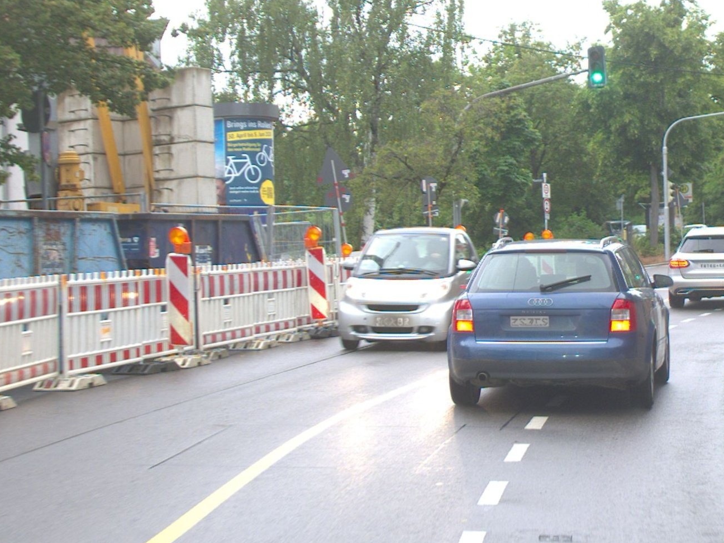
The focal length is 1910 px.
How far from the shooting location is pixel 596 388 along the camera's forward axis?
49.3 feet

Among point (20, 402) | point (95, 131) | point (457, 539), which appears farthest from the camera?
point (95, 131)

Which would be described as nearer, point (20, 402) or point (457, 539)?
point (457, 539)

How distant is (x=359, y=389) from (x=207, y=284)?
404cm

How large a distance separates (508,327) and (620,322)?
88 centimetres

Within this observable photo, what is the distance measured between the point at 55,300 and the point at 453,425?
16.4ft

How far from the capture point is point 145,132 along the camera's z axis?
33.3 m

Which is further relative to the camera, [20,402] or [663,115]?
[663,115]

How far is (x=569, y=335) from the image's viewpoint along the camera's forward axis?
49.1ft

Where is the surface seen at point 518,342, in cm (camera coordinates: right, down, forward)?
(123, 55, 1502)

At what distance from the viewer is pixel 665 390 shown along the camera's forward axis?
1803 centimetres

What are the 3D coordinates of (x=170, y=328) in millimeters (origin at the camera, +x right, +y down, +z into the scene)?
(-2125, 627, 21382)

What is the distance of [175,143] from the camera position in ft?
105

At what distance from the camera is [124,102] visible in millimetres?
27330

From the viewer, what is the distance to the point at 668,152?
78.4m

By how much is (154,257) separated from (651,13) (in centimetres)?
5862

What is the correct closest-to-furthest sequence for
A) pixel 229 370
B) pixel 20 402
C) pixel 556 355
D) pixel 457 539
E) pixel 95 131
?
1. pixel 457 539
2. pixel 556 355
3. pixel 20 402
4. pixel 229 370
5. pixel 95 131

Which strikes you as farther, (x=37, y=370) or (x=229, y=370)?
(x=229, y=370)

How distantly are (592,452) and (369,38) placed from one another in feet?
143

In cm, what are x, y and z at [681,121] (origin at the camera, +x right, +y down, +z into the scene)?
(1303, -607, 7779)

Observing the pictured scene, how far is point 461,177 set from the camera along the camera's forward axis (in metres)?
47.1

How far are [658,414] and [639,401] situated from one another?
0.66 ft

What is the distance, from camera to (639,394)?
15659 mm
